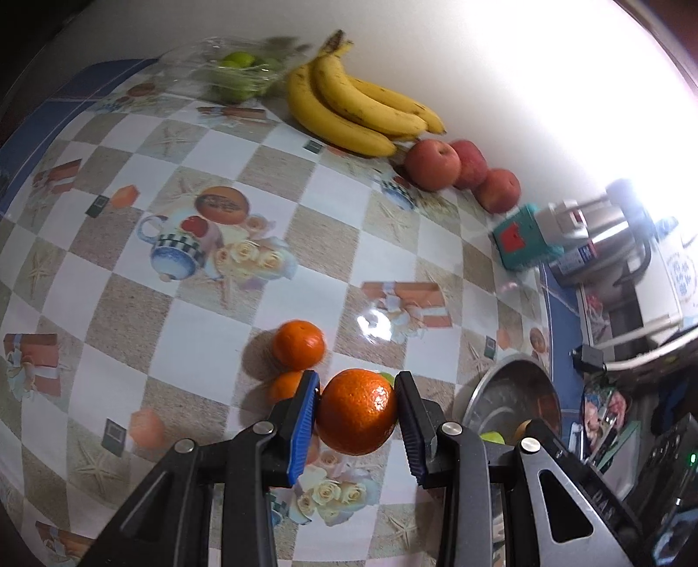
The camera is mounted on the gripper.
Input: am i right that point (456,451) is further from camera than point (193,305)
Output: No.
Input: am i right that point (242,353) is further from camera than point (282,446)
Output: Yes.
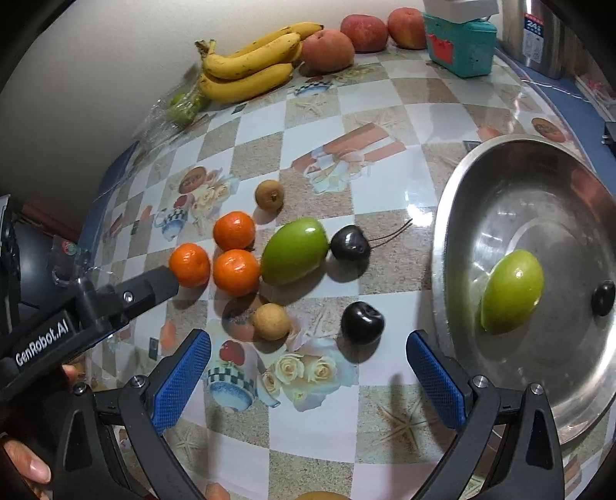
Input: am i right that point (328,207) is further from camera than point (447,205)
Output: Yes.
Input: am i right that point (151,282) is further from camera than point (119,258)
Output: No.
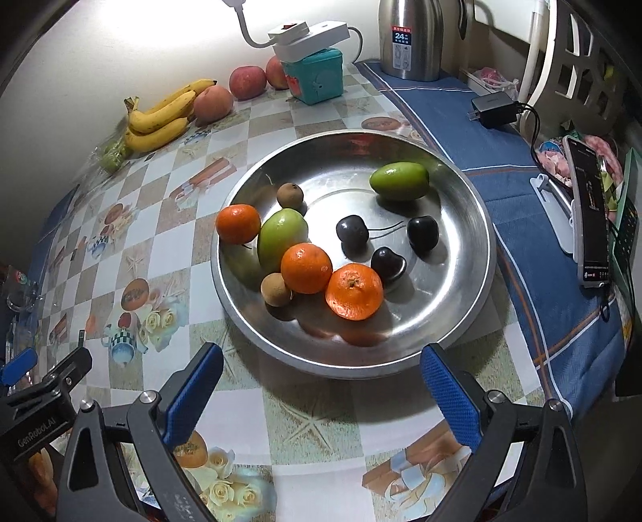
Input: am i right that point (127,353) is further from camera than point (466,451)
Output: Yes.
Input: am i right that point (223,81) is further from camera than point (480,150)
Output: Yes.
